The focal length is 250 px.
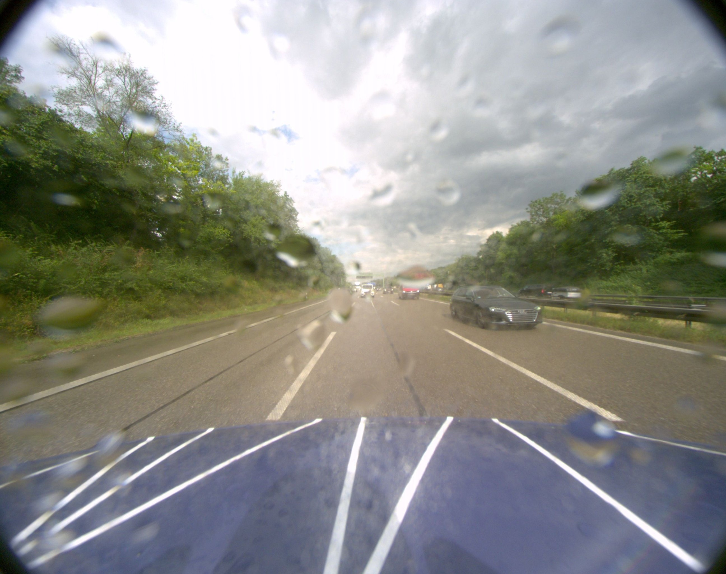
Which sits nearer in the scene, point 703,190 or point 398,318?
point 398,318

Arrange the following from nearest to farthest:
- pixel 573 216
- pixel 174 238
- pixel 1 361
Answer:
pixel 1 361, pixel 174 238, pixel 573 216

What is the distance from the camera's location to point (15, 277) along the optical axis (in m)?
9.02

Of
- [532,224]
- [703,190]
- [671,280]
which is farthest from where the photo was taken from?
[532,224]

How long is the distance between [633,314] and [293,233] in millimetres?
41761

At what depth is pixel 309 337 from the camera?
29.2 feet

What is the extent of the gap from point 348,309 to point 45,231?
1670 centimetres

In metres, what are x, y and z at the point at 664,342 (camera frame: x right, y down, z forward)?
(7.39, 1.31, 6.27)

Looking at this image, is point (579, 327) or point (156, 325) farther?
point (156, 325)

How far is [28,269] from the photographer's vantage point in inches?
401

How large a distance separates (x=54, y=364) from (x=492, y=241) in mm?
89471

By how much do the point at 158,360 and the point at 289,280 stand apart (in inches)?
1614

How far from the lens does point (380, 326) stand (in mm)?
10749

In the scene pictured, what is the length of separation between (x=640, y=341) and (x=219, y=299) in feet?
74.3

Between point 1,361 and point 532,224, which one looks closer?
point 1,361

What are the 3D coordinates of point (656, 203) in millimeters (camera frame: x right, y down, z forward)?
(36841, -10879, 32174)

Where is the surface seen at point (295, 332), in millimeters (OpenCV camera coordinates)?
(-2675, 1629, 9845)

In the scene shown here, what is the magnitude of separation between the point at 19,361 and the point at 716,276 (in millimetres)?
47179

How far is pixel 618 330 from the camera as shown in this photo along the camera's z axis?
24.7ft

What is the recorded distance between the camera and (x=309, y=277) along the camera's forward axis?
66.5 metres

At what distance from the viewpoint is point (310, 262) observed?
55503 mm

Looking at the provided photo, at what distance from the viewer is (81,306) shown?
34.1ft

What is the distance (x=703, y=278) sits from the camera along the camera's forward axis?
25.7m
